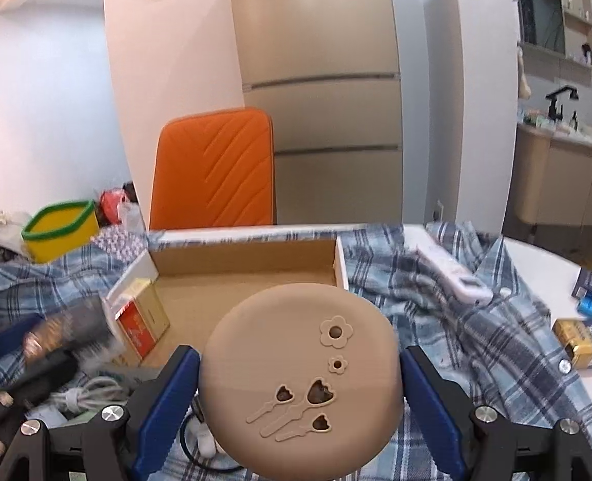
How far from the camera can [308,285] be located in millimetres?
119

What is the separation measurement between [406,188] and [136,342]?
1.533 meters

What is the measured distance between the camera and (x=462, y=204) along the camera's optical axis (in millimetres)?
1107

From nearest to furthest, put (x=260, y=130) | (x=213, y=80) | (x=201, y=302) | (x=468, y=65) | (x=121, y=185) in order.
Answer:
(x=201, y=302), (x=260, y=130), (x=468, y=65), (x=213, y=80), (x=121, y=185)

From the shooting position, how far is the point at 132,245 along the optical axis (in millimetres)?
446

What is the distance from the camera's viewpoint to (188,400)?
0.092 metres

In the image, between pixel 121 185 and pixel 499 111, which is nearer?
pixel 499 111

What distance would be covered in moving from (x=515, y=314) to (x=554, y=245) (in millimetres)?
1915

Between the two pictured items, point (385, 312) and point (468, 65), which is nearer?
point (385, 312)

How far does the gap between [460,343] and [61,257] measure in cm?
51.2

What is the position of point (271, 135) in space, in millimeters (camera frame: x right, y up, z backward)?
(-48, 207, -595)

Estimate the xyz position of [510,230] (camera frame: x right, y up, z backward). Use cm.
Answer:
(118.8, 7.7, -146.4)

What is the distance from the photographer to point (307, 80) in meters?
0.913

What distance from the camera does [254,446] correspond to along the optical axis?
84mm

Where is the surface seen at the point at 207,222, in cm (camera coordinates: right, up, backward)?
(-20.2, 4.3, -70.5)

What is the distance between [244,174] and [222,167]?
6.3cm

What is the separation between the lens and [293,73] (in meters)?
0.904

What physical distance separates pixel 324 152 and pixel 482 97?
62.5cm

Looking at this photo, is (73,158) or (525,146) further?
(73,158)

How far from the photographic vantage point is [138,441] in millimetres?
60

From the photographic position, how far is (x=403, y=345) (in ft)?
0.761

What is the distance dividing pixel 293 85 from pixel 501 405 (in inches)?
38.88

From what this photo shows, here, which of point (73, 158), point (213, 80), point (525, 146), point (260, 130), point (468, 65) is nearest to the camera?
point (260, 130)
